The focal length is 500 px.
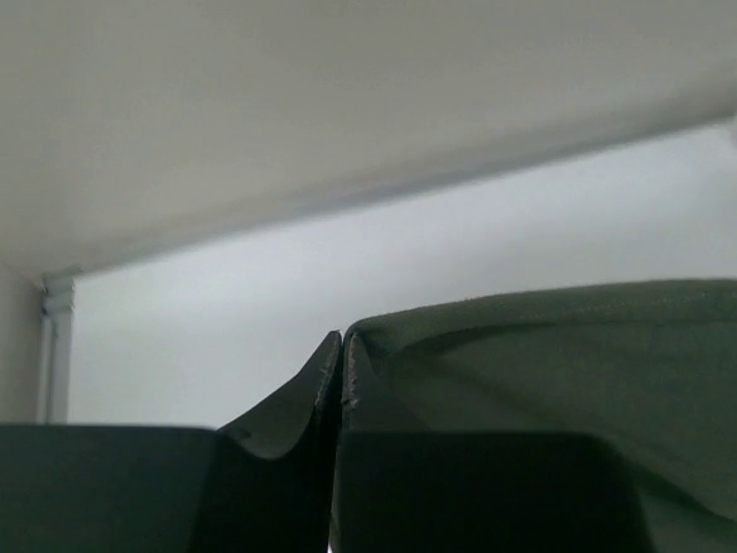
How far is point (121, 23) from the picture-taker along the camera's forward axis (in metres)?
0.40

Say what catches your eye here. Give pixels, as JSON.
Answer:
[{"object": "cloth", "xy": [566, 356]}]

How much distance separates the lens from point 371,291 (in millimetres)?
610

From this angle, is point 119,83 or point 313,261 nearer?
point 119,83

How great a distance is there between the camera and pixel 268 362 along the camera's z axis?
0.57 metres

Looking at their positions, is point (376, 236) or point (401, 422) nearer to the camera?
point (401, 422)

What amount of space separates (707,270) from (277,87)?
0.54 metres

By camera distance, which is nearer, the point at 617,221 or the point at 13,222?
the point at 13,222

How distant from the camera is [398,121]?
55.9 centimetres

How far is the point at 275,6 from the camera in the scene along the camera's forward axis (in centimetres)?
41.6

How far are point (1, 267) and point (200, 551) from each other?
27.89 inches

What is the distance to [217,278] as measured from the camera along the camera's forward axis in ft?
2.09

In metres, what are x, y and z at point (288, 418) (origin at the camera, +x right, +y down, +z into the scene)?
(-0.014, 0.024, 0.083)

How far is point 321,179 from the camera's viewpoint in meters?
0.61

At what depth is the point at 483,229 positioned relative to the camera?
648mm

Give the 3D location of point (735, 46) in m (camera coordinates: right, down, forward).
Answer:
(0.433, -0.272, 0.589)

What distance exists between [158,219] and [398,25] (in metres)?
0.35

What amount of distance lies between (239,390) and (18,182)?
31.5cm
